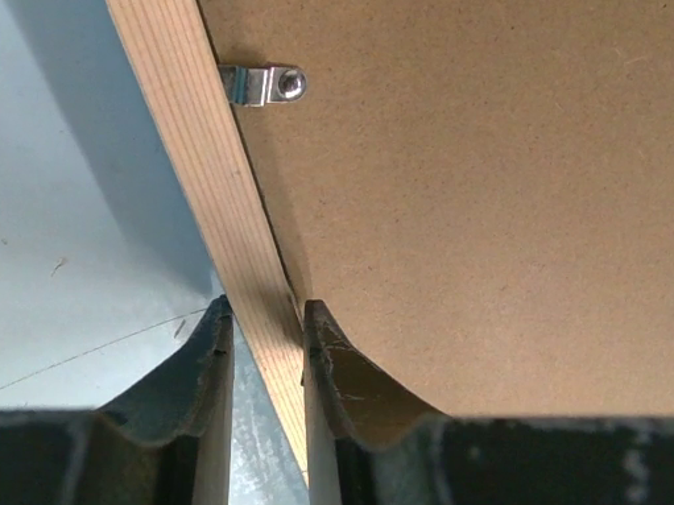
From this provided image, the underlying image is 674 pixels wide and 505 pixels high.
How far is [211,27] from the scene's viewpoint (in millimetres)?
114

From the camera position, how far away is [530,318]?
201 mm

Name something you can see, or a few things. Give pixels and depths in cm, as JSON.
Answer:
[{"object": "small metal turn-tab", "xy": [264, 85], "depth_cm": 12.1}, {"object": "wooden rail", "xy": [180, 56], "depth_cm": 10.7}]

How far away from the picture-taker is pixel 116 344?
149mm

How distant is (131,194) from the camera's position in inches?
5.07

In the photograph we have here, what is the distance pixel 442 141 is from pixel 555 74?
0.035m

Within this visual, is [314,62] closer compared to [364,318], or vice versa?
[314,62]

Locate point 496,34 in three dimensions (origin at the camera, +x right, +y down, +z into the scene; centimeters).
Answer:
(3.8, -5.2, 13.9)

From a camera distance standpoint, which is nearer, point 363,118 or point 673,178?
point 363,118

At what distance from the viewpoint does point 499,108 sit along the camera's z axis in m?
0.151

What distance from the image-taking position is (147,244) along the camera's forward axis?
13.7 cm

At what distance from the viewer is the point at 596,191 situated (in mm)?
182

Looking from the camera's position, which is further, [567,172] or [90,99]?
[567,172]

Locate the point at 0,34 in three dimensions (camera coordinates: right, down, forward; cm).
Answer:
(-6.4, -4.2, 10.1)

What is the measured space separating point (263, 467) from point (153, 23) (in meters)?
0.154

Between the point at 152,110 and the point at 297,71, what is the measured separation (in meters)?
0.033

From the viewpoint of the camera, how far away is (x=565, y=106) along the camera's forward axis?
0.524 ft
